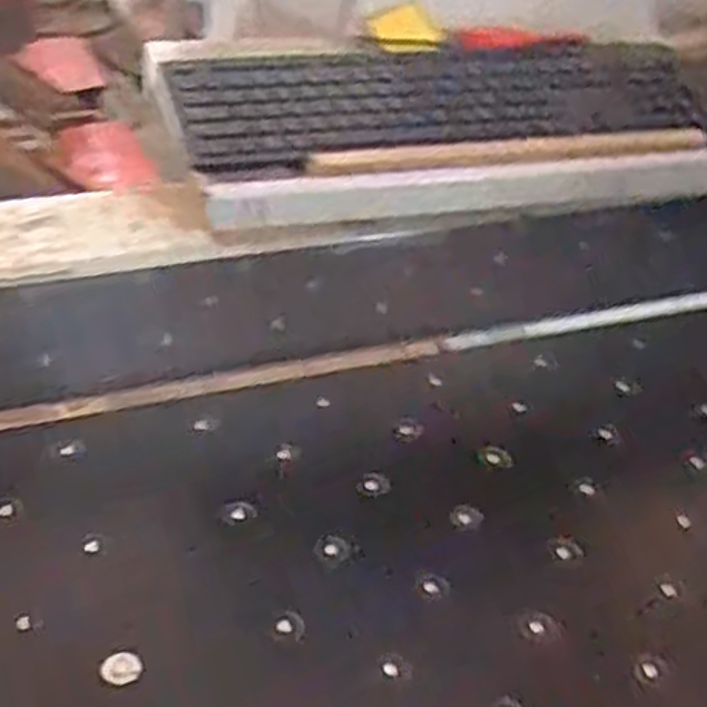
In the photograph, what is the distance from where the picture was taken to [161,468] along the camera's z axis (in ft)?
2.345

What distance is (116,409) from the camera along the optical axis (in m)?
0.776

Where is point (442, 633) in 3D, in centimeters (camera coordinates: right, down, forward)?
(5.5, 17.3, 61.8)

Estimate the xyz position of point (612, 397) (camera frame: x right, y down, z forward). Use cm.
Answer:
(21.3, 3.6, 82.8)

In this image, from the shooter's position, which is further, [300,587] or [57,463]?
[57,463]

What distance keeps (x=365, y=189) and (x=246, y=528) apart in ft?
0.813

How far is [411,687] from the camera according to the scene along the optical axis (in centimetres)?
58.1

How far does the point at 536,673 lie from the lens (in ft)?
1.961

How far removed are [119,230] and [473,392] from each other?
311mm

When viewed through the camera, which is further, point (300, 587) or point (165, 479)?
point (165, 479)

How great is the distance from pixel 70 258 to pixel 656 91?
493mm

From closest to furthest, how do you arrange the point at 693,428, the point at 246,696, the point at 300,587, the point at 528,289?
the point at 246,696, the point at 300,587, the point at 693,428, the point at 528,289

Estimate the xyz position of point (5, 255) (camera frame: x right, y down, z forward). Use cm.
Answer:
(-25.3, -7.1, 72.0)

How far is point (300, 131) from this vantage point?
0.719 meters

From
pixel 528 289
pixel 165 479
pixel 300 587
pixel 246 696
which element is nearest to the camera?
pixel 246 696

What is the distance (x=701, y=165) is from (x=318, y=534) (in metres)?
0.429

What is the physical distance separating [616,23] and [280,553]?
0.595m

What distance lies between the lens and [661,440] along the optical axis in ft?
2.592

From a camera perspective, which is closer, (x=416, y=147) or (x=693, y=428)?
(x=416, y=147)

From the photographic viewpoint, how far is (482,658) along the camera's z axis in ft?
1.986

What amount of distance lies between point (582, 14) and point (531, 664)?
602 millimetres

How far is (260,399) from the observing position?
799 mm

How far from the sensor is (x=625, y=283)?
1.067 meters
